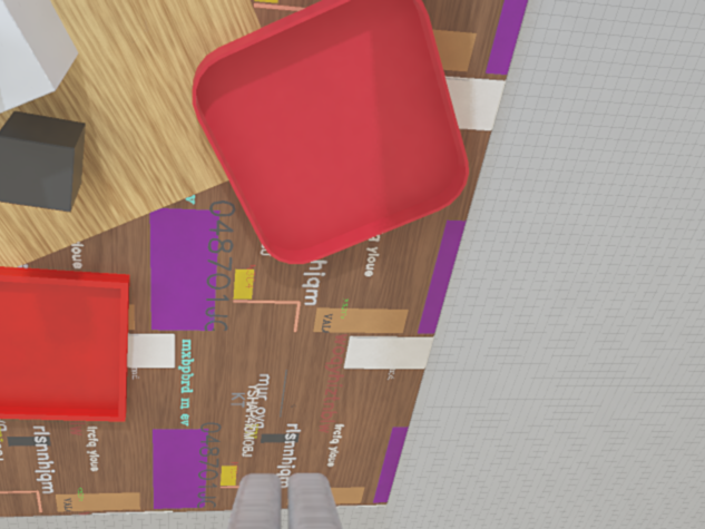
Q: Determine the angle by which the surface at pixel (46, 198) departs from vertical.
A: Approx. 90 degrees.
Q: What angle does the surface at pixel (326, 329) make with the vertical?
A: Approx. 90 degrees.
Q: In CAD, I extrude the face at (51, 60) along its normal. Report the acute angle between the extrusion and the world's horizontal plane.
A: Approx. 0 degrees.
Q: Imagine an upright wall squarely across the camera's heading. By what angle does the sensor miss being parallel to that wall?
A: Approx. 55 degrees.
